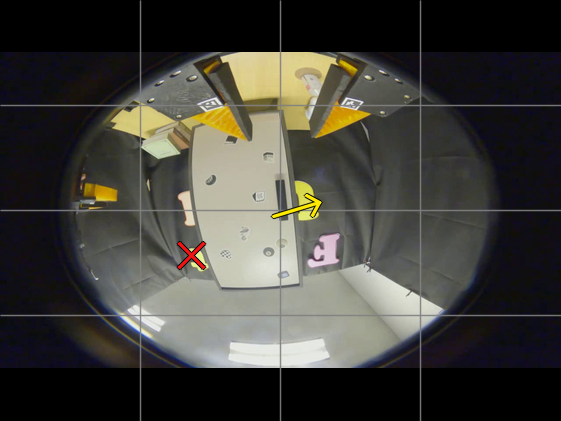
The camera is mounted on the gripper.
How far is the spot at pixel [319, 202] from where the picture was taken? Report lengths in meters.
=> Approx. 0.741 m
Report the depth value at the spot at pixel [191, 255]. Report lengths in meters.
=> Approx. 0.676 m
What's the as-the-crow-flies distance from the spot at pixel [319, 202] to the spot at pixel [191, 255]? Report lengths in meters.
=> Approx. 0.839 m
